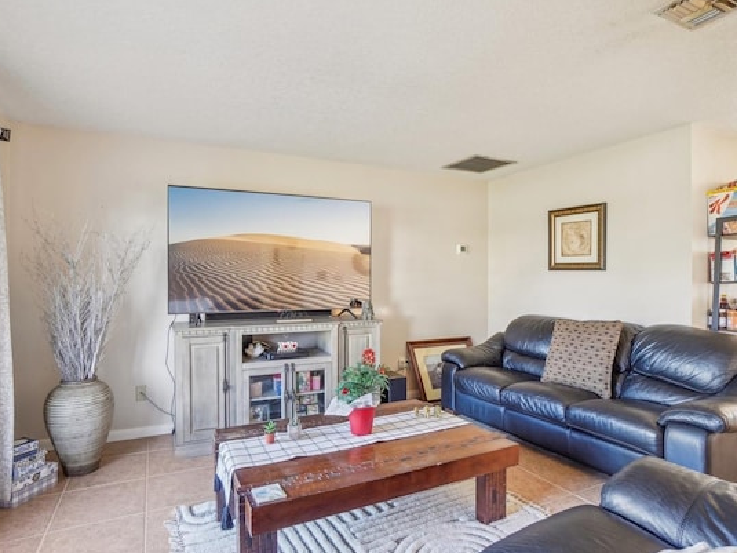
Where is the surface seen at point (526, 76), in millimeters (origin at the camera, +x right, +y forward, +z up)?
(884, 2485, 1116)

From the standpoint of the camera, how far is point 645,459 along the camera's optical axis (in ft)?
5.79

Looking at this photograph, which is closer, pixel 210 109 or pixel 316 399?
pixel 210 109

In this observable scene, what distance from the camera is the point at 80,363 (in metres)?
2.86

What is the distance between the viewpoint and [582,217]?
13.4ft

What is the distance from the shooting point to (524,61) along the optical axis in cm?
231

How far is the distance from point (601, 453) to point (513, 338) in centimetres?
144

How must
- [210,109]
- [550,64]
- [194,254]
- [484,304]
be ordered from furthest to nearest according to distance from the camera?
1. [484,304]
2. [194,254]
3. [210,109]
4. [550,64]

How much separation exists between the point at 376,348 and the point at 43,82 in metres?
2.95

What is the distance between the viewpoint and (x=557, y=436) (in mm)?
2990

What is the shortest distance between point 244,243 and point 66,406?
168 cm

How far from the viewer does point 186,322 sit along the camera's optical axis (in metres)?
3.57

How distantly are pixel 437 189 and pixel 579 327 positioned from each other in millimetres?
2118

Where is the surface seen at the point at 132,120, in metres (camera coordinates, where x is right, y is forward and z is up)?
(-1.69, 3.14, 1.11)

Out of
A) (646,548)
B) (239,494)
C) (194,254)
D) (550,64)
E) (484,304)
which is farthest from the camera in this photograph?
(484,304)

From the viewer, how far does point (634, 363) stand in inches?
127

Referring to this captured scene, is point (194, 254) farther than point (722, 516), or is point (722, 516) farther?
point (194, 254)

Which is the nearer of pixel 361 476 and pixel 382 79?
pixel 361 476

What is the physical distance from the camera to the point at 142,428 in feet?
11.5

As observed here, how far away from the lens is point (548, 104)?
288 cm

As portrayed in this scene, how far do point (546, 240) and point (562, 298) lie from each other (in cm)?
61

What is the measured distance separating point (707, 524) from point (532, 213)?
3579 millimetres

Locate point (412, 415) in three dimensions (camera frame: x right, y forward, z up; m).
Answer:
(0.27, 2.67, -0.85)
